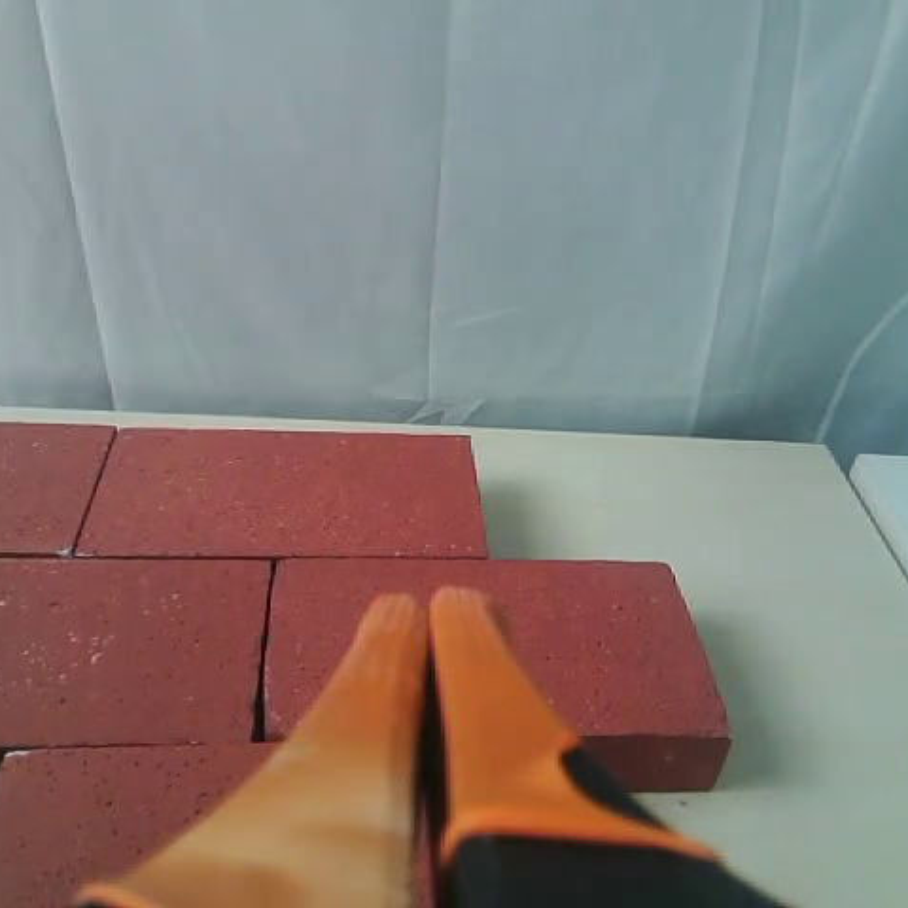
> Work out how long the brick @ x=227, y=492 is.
approximately 235 millimeters
